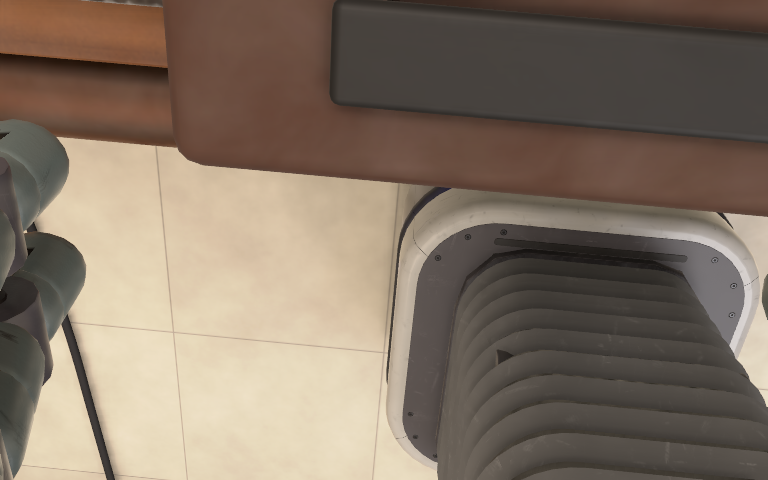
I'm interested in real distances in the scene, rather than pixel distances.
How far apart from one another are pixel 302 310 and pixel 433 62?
1043 millimetres

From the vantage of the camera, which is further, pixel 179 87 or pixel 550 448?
pixel 550 448

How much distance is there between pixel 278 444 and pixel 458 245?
0.74 m

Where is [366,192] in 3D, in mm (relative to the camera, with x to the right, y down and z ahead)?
(-29, -78, 1109)

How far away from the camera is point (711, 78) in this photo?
0.21 meters

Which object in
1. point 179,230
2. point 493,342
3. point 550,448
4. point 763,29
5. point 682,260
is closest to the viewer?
point 763,29

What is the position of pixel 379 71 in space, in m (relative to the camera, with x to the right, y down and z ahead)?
(-0.001, -0.055, 0.218)

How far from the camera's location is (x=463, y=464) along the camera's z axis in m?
0.68

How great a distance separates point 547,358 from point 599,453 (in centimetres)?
12.3

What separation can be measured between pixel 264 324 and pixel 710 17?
1110mm

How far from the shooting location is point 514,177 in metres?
0.24

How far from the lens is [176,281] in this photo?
121.5cm

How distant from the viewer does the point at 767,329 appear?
1184 mm

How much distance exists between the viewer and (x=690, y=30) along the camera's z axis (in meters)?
0.21

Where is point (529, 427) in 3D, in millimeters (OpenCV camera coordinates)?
(129, 166, 594)

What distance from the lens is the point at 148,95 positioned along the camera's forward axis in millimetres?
325

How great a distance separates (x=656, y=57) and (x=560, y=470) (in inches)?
15.86

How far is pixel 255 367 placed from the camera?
1297mm

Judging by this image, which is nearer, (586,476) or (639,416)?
(586,476)

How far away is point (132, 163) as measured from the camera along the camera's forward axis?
1.11m

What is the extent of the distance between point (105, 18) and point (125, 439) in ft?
4.28

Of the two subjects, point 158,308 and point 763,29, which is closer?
point 763,29

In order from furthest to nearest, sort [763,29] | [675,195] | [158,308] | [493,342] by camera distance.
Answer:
1. [158,308]
2. [493,342]
3. [675,195]
4. [763,29]
